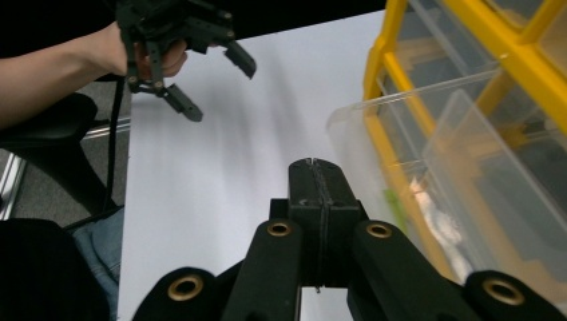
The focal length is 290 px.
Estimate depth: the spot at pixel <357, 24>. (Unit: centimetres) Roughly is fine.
51 cm or so.
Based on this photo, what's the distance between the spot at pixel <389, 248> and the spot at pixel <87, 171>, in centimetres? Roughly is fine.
Approximately 57 cm.
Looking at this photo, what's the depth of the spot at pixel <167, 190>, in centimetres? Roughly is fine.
36 cm, roughly.
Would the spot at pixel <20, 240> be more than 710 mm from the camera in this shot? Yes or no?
no
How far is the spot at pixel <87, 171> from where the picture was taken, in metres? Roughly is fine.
I'd estimate 0.50 m.
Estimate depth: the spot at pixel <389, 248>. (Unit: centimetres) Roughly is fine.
7 cm from the camera.
